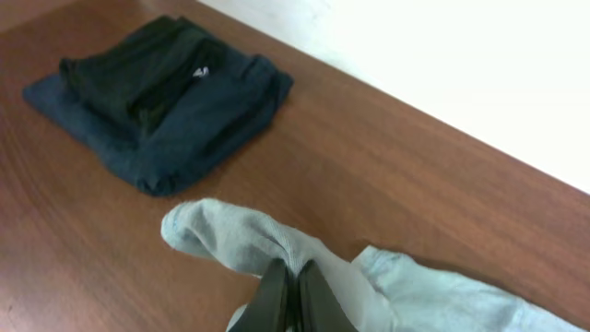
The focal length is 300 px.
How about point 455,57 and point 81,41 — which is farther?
point 81,41

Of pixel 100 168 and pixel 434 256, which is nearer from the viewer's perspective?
pixel 434 256

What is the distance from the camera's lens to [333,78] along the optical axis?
1.521 ft

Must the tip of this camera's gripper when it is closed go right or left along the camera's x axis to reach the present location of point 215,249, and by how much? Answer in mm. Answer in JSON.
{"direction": "left", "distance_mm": 27}

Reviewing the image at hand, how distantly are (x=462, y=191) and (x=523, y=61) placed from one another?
0.149m

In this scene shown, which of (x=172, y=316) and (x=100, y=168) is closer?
(x=172, y=316)

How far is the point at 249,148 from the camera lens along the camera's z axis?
1.272 ft

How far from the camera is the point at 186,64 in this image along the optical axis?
1.235 ft

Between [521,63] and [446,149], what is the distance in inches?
4.77

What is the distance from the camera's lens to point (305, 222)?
32.8 cm

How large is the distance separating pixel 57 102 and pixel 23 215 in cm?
14.4

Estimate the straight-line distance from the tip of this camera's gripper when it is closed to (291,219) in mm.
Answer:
237

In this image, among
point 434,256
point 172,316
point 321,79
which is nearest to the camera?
point 172,316

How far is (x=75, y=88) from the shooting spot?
37.6 cm

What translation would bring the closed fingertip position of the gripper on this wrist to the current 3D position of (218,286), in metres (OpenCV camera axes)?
(-0.071, 0.083, 0.195)

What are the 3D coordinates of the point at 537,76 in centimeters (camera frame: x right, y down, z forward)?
(25.1, -9.1, 30.2)

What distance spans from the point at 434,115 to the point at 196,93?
32.2 cm

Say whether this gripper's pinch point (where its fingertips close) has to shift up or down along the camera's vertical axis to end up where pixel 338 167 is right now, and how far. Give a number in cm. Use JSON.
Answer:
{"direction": "up", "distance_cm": 3.2}

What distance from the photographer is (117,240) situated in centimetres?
31.7

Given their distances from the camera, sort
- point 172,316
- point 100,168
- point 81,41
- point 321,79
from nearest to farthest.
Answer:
point 172,316 < point 100,168 < point 321,79 < point 81,41

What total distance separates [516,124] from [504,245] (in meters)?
0.143

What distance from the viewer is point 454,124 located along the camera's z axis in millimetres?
402

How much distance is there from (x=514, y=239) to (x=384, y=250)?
14.0cm

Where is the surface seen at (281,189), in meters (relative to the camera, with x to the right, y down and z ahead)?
(-0.013, 0.029, 0.352)

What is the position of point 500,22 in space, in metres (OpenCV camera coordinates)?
(0.207, -0.142, 0.295)

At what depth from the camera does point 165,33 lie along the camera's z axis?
423 millimetres

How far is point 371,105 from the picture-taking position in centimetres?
42.9
